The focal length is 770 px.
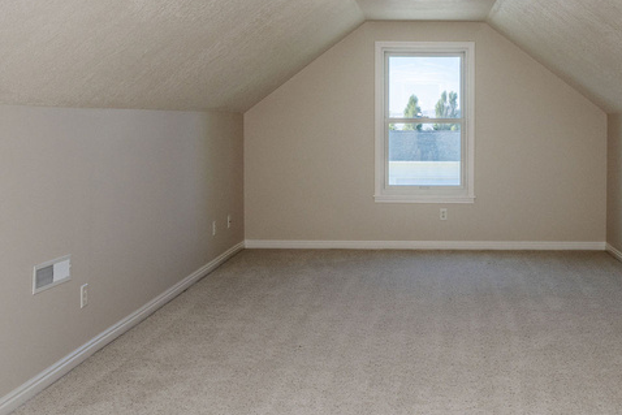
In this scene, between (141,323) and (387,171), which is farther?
(387,171)

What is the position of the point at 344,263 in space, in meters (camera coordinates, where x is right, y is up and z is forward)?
(0.30, -0.47, 6.65)

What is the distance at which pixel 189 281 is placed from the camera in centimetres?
589

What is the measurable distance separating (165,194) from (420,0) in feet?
7.77

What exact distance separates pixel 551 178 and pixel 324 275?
245 cm

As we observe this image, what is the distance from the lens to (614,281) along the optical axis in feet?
18.6

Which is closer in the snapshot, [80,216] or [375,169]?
[80,216]

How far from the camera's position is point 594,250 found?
23.0ft

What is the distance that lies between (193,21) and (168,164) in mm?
1640

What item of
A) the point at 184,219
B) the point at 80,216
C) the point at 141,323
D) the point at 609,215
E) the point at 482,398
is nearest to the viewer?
the point at 482,398

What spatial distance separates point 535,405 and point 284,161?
450 cm

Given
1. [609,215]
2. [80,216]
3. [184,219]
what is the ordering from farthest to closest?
[609,215] → [184,219] → [80,216]

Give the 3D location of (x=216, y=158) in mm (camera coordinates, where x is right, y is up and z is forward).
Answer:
(-760, 422, 6551)

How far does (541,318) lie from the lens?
15.5 ft

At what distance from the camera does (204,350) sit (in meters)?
4.28

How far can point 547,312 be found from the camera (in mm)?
4849

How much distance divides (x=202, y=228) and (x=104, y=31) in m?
3.04

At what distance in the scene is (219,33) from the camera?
14.4ft

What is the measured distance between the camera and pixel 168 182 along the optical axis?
5.39 m

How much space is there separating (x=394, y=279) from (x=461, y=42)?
250 cm

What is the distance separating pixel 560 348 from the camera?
13.5 ft

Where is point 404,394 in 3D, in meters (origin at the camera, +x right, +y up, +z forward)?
(0.42, -0.83, 3.49)

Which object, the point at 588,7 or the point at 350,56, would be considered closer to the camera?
the point at 588,7
